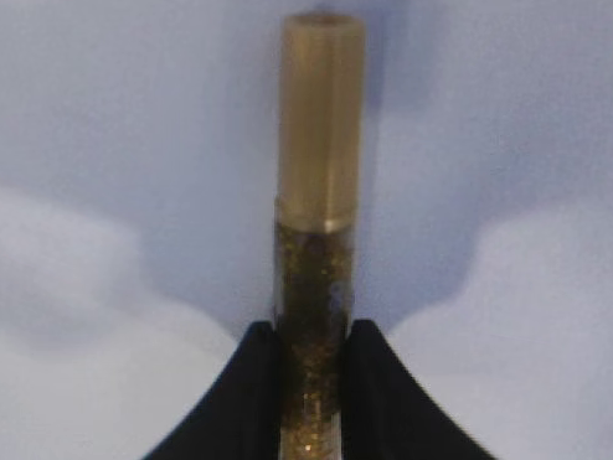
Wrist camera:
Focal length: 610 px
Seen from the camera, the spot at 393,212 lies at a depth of 11.4 centimeters.
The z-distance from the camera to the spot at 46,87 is 10.4 centimeters.
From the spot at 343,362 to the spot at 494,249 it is 3.7 centimeters.
